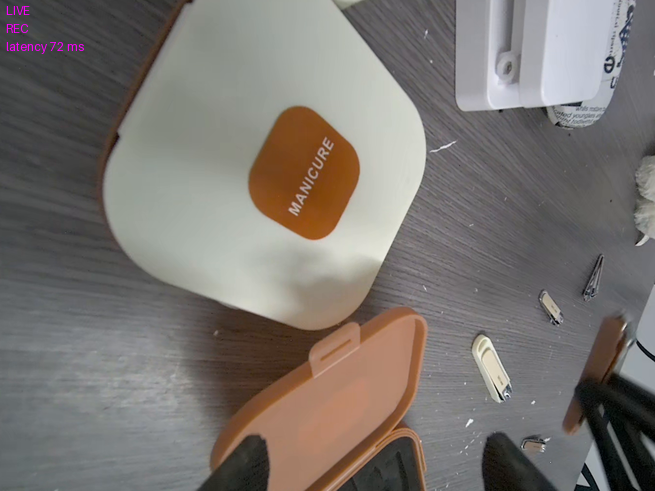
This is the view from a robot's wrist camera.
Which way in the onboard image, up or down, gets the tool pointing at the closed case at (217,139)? Direction: up.
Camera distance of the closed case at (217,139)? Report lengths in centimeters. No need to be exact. The depth is 10 centimetres.
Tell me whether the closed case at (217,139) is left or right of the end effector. Left, judging by the image.
